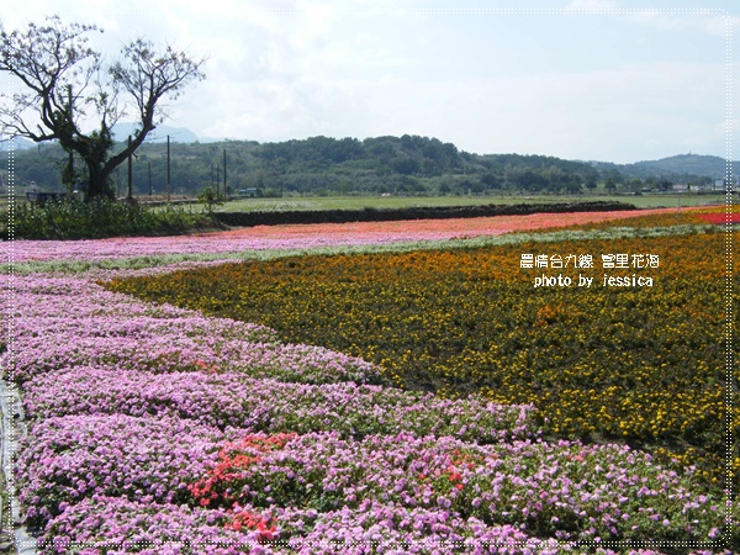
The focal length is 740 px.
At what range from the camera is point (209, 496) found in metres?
6.46

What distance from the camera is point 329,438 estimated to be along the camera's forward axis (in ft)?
24.5

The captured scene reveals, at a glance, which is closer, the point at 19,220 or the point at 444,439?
the point at 444,439

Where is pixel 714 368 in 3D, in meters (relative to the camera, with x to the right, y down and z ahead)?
(4.47, 1.18, 9.57)

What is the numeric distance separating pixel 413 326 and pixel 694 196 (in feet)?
221

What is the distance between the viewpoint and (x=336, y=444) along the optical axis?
7.36 metres

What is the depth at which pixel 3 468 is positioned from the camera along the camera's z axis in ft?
23.8

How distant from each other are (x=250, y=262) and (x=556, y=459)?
14189 mm

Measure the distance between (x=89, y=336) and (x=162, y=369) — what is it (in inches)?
98.4

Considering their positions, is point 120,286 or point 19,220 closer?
point 120,286

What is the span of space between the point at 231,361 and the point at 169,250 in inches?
616

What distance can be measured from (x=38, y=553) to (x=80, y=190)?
40.9 meters

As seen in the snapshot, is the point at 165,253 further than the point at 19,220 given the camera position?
No

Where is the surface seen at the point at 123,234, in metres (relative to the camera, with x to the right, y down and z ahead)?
(-11.11, -1.92, 33.31)

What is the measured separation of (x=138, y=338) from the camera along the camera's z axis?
11766 millimetres

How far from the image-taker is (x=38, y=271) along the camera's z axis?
18.8 metres

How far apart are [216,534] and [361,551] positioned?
1.12m

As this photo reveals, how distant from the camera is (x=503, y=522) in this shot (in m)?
6.04

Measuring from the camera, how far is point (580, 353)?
10289 millimetres

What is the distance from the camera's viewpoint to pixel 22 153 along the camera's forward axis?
3019 inches

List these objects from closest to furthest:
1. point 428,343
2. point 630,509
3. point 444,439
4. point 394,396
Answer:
point 630,509
point 444,439
point 394,396
point 428,343

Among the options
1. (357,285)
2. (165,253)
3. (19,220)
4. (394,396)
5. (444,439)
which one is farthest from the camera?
(19,220)

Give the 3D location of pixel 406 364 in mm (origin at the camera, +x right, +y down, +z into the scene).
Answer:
(494, 1181, 10023)
